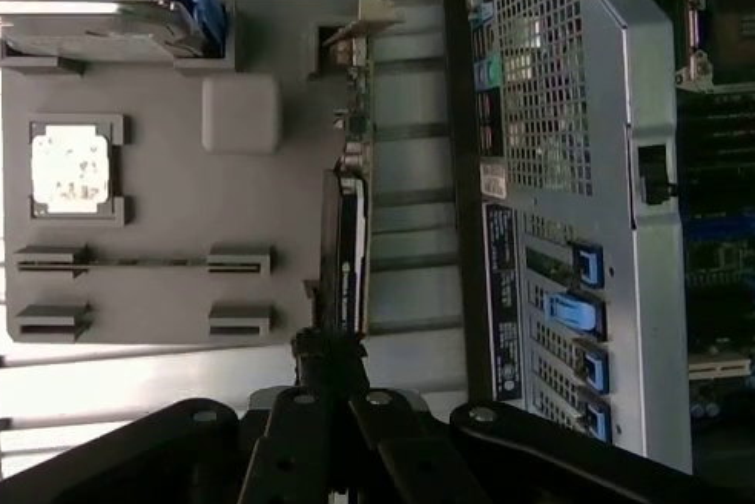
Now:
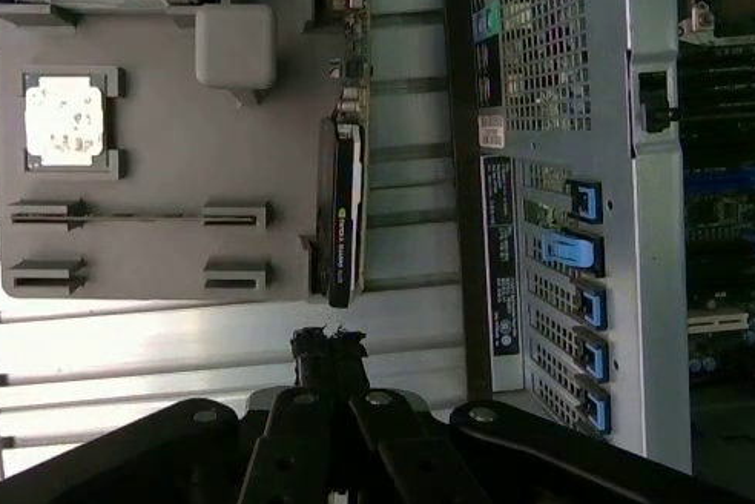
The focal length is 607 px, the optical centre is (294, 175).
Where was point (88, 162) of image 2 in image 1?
[93, 209]
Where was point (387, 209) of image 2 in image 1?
[390, 253]
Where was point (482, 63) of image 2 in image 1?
[484, 112]
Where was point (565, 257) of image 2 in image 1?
[567, 318]
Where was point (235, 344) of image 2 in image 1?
[238, 386]
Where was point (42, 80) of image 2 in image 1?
[48, 129]
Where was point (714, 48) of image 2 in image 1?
[712, 96]
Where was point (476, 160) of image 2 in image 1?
[478, 206]
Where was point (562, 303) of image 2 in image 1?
[564, 353]
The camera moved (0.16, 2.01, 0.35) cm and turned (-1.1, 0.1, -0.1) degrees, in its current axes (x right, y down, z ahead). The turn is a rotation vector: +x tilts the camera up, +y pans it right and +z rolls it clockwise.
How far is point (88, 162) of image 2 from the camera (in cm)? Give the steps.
Match in image 1: (93, 209)
Lens distortion: small
With the camera's turn undone = (93, 209) rotated by (1.1, -0.1, 0.1) degrees = (92, 197)
Disparity in y = 197 - 162 = 35 px
Pixels from centre = 197 - 175 = 22 px
Depth = (focal length * move down - pixels from centre * move ahead) / disparity = (607 * 2.01 - 22 * 0.35) / 35 = (1220.07 - 7.7) / 35 = 1212.37 / 35 = 34.6 cm
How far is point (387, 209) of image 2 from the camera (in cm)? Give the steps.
Match in image 1: (390, 253)
Lens distortion: small
With the camera's turn undone = (390, 253) rotated by (1.1, -0.1, 0.1) degrees = (389, 241)
Disparity in y = 241 - 209 = 32 px
Pixels from centre = 241 - 175 = 66 px
Depth = (focal length * move down - pixels from centre * move ahead) / disparity = (607 * 2.01 - 66 * 0.35) / 32 = (1220.07 - 23.1) / 32 = 1196.97 / 32 = 37.4 cm
